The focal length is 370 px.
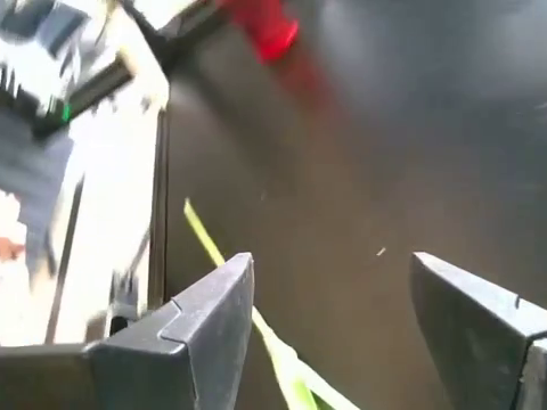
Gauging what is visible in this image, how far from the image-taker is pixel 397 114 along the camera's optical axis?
0.292 meters

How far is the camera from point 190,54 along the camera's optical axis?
53.3 cm

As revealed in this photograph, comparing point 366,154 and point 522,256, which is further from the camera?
point 366,154

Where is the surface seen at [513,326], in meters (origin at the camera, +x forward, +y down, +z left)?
(0.061, 0.021, -0.042)

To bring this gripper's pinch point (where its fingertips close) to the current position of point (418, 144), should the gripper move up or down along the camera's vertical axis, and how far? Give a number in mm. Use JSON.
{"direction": "up", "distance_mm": 64}

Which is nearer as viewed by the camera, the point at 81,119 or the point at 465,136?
the point at 465,136

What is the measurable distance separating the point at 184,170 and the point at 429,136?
0.838ft

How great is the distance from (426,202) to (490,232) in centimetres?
4.5

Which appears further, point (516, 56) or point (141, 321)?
point (516, 56)

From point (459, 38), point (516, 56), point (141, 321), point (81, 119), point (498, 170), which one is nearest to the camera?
point (141, 321)

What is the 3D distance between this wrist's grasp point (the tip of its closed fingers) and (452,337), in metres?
0.037

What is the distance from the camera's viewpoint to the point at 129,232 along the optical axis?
0.409 meters

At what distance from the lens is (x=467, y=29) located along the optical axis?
11.54 inches

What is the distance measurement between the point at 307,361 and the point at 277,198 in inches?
5.31

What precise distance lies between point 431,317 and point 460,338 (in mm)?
13

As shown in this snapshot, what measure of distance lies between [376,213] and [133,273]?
238mm

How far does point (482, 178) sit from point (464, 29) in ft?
0.482

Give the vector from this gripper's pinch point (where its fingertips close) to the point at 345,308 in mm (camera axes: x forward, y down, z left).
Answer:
(133, 49, -28)

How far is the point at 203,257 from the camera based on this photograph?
332mm

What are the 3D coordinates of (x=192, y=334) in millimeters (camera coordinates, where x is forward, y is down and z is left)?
(62, 21, 13)

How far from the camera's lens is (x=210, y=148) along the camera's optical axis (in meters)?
0.403

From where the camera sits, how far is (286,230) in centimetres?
29.7

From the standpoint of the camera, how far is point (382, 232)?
25.1 centimetres

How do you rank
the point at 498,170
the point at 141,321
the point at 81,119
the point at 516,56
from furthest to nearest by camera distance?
the point at 81,119 > the point at 516,56 > the point at 498,170 > the point at 141,321

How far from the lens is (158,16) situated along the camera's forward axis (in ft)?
1.780

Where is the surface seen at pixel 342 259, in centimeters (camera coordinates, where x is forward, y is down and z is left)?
(25.8, 3.8, -4.9)

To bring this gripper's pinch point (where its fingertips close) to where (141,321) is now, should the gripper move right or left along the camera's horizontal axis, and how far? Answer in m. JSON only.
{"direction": "left", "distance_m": 0.043}
